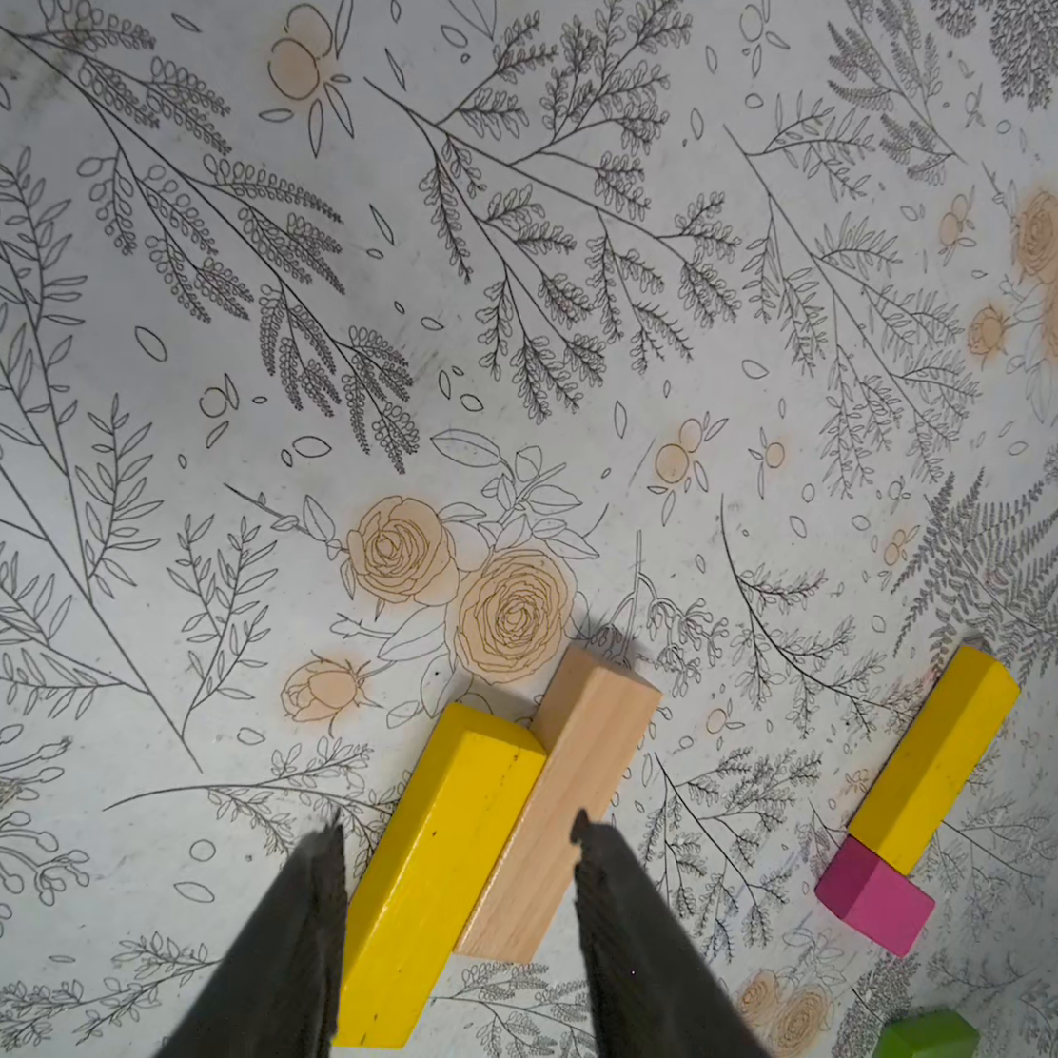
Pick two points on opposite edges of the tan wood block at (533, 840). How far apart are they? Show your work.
True size ≈ 9.3 cm
Opposite edges: (476, 958), (619, 665)
Size in the image = sqrt((619 - 476)^2 + (958 - 665)^2) = 326 px
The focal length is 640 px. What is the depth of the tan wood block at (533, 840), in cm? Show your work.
Depth = focal length * true size / size in the image = 640 * 9.3 / 326 = 18.3 cm
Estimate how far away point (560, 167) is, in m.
0.162
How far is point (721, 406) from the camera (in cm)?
19.9
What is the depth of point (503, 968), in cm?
21.6
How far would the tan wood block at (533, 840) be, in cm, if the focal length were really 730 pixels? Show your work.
Depth = focal length * true size / size in the image = 730 * 9.3 / 326 = 20.8 cm
